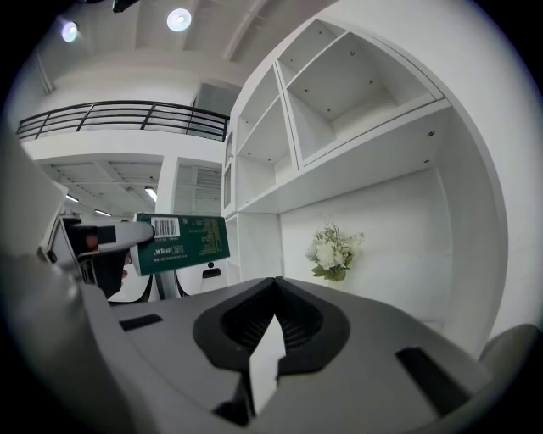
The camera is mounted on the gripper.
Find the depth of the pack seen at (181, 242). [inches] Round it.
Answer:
Around 7 inches.
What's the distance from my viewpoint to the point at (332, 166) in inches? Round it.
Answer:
That's 9 inches.
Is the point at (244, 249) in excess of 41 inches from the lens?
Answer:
No.
